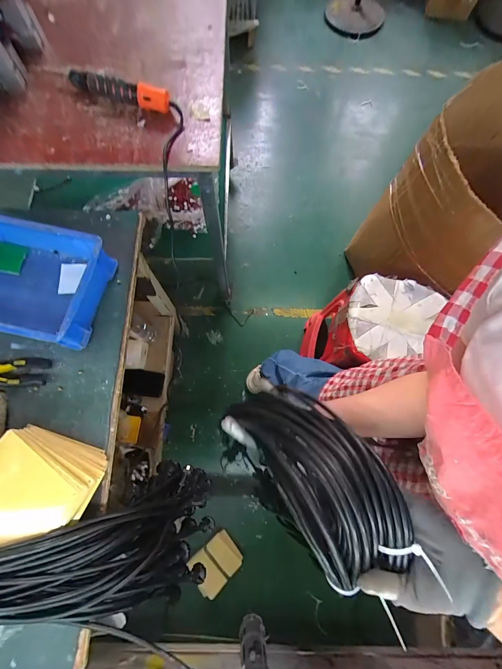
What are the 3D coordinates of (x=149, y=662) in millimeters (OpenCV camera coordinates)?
(-164, 530, 452)

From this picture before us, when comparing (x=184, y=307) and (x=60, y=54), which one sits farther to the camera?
(x=184, y=307)

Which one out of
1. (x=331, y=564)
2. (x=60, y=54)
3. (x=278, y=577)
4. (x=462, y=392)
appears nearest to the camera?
(x=462, y=392)

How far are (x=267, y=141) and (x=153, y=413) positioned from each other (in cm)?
159.3

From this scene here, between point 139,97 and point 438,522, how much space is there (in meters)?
0.84

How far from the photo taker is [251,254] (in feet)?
4.71

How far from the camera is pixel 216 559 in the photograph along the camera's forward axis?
1.03 meters

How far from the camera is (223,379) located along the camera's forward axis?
4.198ft

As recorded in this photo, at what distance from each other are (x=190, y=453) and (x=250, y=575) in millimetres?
492

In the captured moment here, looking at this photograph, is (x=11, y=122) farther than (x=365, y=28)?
No

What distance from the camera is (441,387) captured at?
8.69 inches

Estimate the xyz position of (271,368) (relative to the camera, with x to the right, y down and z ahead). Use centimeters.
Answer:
(8.0, 13.3, 108.2)

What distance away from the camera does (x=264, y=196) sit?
5.229ft

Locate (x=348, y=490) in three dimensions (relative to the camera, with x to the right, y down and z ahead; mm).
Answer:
(118, 188, 338)

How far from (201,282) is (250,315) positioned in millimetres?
278

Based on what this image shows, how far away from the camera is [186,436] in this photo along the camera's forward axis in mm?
1192

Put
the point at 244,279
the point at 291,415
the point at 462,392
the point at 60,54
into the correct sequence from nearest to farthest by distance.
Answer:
the point at 462,392
the point at 291,415
the point at 60,54
the point at 244,279

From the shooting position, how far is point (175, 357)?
126.6 cm

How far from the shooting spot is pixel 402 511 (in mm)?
316

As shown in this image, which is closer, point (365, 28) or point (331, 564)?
point (331, 564)

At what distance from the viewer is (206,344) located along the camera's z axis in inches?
51.73

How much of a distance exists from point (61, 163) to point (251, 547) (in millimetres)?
1356

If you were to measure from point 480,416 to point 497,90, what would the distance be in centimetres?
139.6
